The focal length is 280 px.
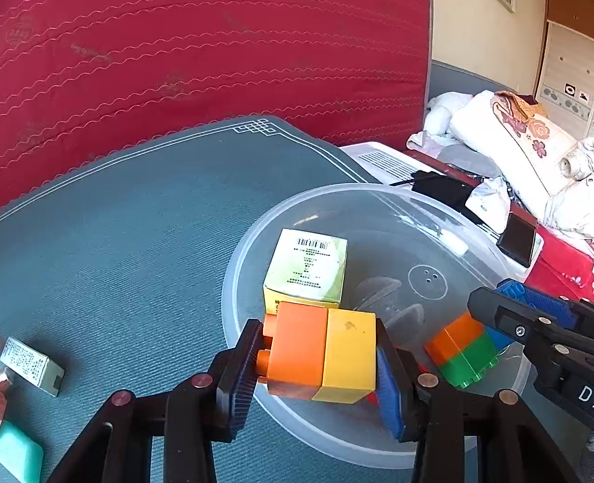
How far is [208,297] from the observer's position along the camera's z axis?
0.665ft

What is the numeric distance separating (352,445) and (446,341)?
0.286 feet

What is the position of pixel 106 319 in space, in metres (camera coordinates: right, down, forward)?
(-0.151, 0.059, 0.178)

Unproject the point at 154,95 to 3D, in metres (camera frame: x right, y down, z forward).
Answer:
(-0.282, -0.287, 0.447)

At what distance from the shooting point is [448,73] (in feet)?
3.78

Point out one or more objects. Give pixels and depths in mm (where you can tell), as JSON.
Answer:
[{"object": "clear bowl", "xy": [242, 269]}, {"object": "teal block", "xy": [18, 452]}, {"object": "bench", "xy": [123, 245], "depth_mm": 239}, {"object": "orange-and-yellow block", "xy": [321, 351], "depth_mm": 91}]

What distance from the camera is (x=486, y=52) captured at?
134.4cm

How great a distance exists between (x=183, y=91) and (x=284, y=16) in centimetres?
29.4

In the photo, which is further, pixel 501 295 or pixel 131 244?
pixel 131 244

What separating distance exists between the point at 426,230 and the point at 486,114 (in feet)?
3.25

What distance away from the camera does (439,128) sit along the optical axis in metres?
0.99

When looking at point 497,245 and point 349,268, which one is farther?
point 497,245

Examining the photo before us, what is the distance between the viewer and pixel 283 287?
155 millimetres

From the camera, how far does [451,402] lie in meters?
0.06

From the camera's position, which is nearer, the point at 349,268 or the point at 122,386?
the point at 122,386

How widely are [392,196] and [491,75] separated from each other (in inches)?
88.86

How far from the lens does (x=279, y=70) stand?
57.3 centimetres

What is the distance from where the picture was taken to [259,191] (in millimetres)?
311
